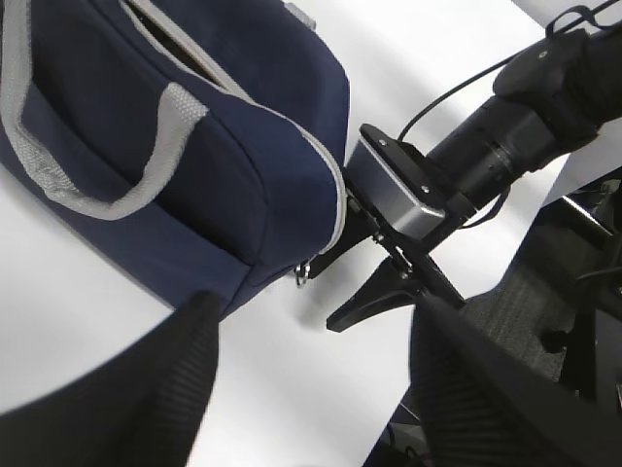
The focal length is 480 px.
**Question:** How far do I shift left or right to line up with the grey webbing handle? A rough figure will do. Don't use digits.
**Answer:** Left: five inches

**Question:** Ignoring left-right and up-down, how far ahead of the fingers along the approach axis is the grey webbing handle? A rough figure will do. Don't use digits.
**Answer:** Five inches

